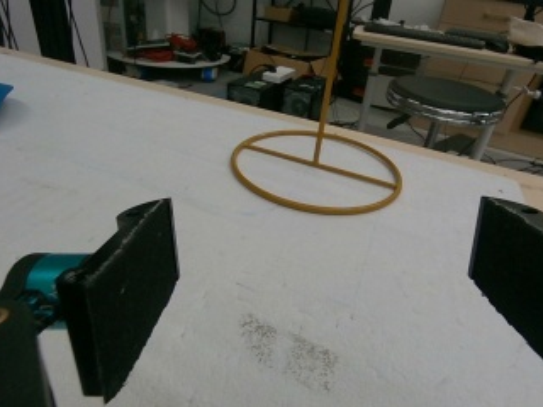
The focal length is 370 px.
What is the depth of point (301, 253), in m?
0.240
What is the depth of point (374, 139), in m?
0.439
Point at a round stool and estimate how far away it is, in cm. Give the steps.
Location: (445, 100)
Endpoints: (388, 100), (492, 126)
Span in pixels = sqrt((492 - 388)^2 + (126 - 100)^2) = 107 px
True span ≈ 27.1 cm
Distance = focal length * true span / span in pixels = 370 * 27.1 / 107 = 93.7 cm
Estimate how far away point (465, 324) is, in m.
0.203
